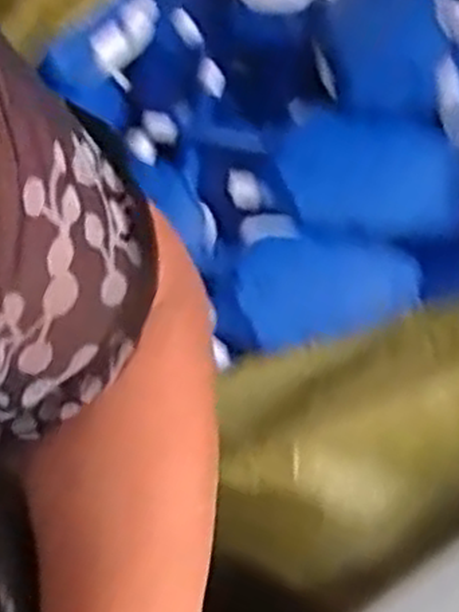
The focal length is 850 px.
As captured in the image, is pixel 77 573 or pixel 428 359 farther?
pixel 428 359

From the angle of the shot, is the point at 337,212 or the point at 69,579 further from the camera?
the point at 337,212

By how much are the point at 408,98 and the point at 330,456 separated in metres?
0.199

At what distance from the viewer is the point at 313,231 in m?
0.451

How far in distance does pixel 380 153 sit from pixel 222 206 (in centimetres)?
8.6

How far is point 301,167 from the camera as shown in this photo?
46.4 cm

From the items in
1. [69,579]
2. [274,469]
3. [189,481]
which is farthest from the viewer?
[274,469]

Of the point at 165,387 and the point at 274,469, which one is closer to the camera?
the point at 165,387

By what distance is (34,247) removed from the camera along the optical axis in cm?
25.7

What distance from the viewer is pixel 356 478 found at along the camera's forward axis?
399 mm

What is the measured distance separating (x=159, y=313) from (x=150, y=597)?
0.103m

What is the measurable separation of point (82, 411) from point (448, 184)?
26.6 cm

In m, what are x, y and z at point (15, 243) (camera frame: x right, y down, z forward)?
(-0.062, -0.018, 0.250)

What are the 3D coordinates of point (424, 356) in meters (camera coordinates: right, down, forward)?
(0.093, 0.025, 0.416)

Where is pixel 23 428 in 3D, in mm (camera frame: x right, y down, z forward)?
(-74, 44, 298)

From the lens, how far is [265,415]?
1.362ft

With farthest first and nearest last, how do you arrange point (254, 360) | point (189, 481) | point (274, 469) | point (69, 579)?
1. point (254, 360)
2. point (274, 469)
3. point (189, 481)
4. point (69, 579)

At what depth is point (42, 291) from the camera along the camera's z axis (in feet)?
0.865

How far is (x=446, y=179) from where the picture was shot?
1.570 feet

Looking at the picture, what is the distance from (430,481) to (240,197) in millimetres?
174

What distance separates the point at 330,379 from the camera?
41.7 cm

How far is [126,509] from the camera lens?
28.6 centimetres
